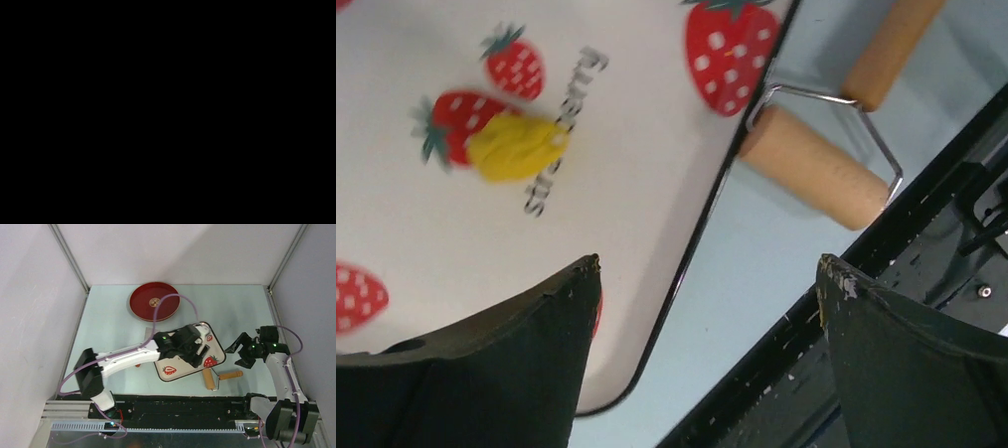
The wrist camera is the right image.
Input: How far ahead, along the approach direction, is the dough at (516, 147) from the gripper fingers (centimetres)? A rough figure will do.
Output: 10
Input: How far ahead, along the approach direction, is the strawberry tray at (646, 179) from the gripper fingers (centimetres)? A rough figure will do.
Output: 11
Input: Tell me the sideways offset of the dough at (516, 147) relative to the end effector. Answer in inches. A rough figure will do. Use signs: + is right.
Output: -4
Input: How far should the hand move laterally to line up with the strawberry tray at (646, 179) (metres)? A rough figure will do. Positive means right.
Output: -0.04
